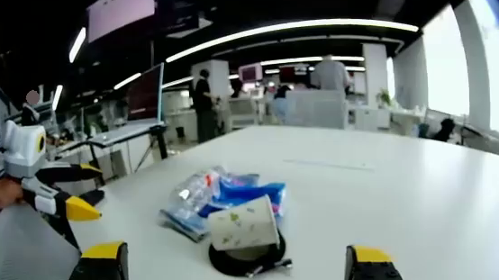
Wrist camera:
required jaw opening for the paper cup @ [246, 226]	5.2cm.
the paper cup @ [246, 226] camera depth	21.6cm.
